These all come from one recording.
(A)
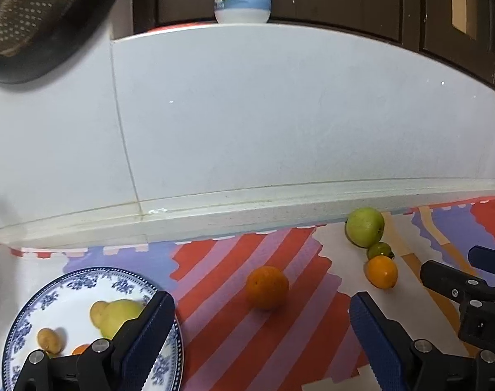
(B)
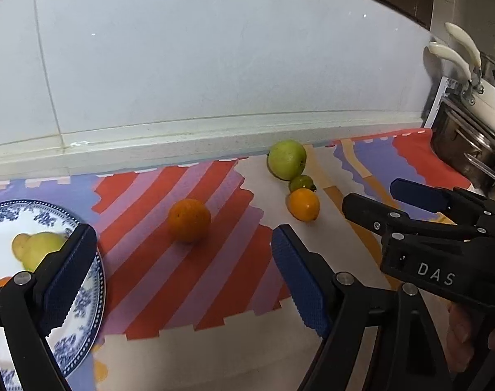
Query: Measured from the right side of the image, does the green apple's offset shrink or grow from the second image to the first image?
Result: shrink
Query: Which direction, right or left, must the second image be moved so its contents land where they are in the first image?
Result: right
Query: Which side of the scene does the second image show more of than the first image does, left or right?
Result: right
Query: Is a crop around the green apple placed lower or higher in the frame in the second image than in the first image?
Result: higher
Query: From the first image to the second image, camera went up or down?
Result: down
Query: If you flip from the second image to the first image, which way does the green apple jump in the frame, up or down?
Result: down
